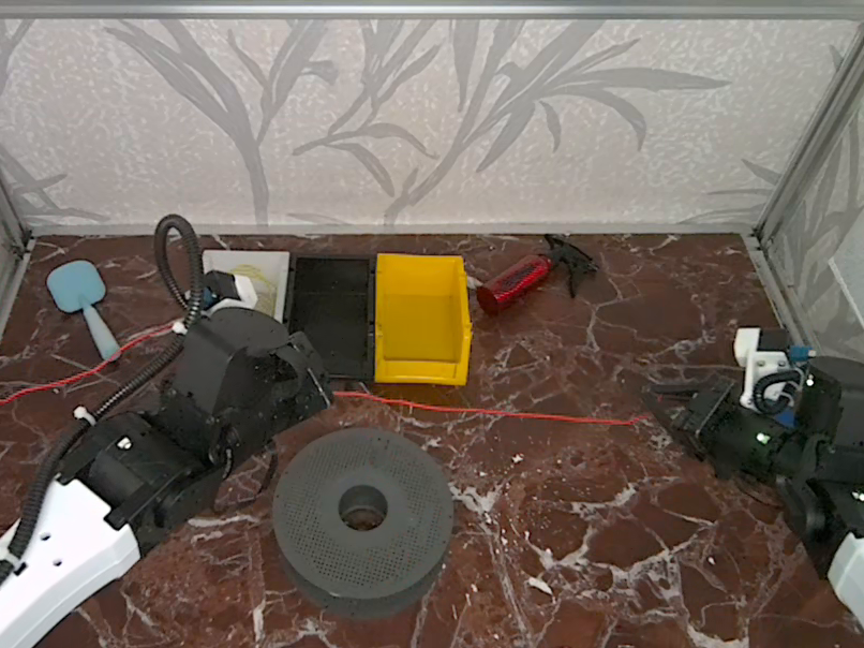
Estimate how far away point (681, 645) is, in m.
0.847
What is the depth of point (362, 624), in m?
0.859
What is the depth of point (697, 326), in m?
1.131
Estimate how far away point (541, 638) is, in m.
0.848
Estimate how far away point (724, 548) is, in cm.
91.9
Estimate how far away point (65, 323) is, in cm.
113.0
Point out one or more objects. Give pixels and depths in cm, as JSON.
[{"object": "grey cable spool", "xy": [367, 574], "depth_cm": 82.5}, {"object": "red black spray bottle", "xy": [507, 281], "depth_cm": 112.7}]
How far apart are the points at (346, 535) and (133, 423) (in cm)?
39.5
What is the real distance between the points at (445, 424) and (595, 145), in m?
0.482
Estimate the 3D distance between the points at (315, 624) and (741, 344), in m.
0.529
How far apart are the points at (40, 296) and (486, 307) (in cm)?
65.3
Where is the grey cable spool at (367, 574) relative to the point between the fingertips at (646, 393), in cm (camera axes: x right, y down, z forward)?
-29.1, 19.0, 0.5
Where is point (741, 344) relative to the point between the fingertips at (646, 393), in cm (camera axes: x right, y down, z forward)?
7.5, -5.3, -4.7
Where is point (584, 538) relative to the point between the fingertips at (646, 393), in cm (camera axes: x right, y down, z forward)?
-3.6, 18.1, 10.1
